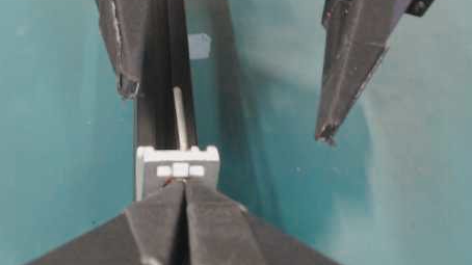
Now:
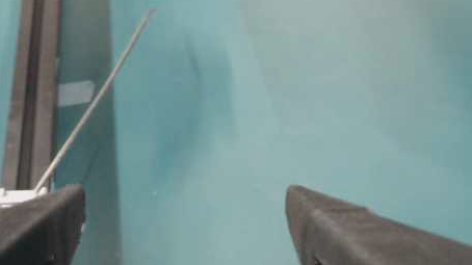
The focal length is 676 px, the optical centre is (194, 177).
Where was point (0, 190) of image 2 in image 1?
[146, 148]
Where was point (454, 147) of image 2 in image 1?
out of view
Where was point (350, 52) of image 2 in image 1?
out of view
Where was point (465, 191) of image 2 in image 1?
out of view
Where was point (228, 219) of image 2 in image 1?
[392, 205]
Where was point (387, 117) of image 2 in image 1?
out of view
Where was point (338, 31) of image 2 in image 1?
out of view
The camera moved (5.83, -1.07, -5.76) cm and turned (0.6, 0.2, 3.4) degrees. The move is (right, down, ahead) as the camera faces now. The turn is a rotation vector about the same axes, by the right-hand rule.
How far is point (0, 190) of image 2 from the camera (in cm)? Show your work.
In image 1: (146, 148)
Lens distortion: small
Corrected for the turn = (146, 148) rotated by (-0.6, -0.2, -3.4) degrees = (142, 158)
Shift in x = 142 - 0 = 142 px
Pixels from centre = 142 - 194 = -52 px
Depth = (focal length × move right - pixels from centre × move ahead) / shift = (676 × 5.83 - (-52) × (-5.76)) / 142 = (3941.08 - 299.52) / 142 = 3641.56 / 142 = 25.6 cm
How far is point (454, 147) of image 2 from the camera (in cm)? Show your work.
In image 1: out of view, so can't triangulate
Estimated depth ≈ 35.4 cm
